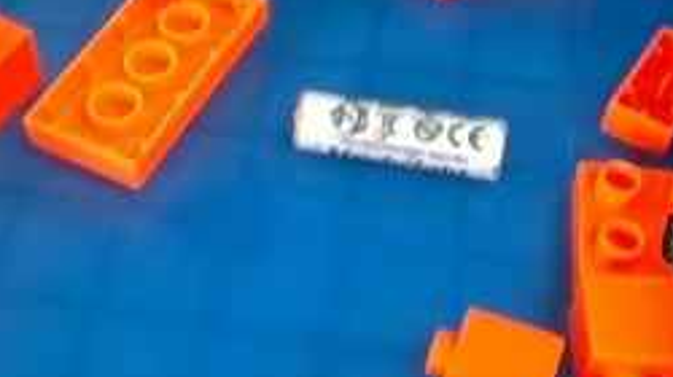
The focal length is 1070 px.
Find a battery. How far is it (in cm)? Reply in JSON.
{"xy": [332, 125], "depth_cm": 23.5}
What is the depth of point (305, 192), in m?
0.23
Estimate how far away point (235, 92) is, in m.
0.26
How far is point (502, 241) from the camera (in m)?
0.22
